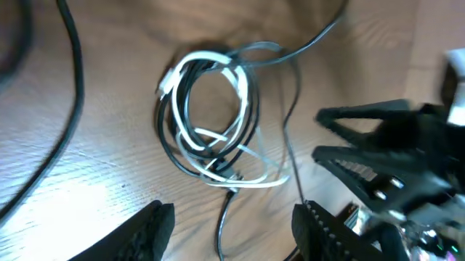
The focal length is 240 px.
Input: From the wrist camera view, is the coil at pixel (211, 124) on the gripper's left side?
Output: yes
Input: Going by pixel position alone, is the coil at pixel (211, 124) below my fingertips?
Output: no
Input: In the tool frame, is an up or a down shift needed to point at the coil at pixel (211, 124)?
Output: down
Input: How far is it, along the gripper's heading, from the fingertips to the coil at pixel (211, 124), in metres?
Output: 0.147 metres
